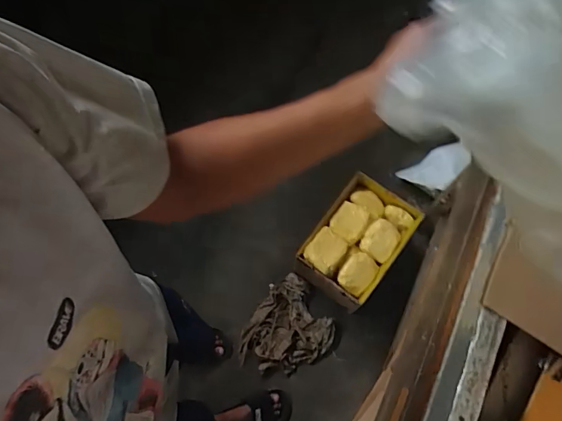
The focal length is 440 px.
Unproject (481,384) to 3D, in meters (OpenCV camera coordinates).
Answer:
(0.242, 0.210, 0.530)

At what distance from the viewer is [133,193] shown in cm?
38.6

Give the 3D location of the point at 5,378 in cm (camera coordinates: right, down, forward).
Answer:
(-15.9, 9.7, 25.7)

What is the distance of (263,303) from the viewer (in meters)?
1.505

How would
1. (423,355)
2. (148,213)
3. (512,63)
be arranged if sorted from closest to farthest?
(512,63)
(148,213)
(423,355)

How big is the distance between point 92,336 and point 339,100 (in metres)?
0.311

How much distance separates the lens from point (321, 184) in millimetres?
1595

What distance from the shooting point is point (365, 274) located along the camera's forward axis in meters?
1.345

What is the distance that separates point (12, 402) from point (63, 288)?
72 mm

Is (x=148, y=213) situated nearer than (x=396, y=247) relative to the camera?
Yes

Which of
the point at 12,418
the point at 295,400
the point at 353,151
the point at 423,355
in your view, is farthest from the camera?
the point at 353,151

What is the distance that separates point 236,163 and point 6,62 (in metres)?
0.223

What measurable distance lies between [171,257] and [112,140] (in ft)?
4.278

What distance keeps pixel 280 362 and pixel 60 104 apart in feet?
4.129

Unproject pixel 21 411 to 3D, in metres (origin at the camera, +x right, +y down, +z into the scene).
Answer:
(-0.159, 0.124, 0.273)

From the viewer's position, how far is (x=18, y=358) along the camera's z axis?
26.5 centimetres

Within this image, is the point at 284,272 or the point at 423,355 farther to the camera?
the point at 284,272

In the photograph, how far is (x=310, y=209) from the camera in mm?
1613

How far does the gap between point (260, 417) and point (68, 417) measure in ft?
3.690

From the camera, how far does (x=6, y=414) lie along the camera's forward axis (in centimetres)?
26.2

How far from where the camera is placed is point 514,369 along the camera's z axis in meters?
0.600

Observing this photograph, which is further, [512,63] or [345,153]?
[345,153]

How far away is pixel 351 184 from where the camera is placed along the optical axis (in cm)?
145.9
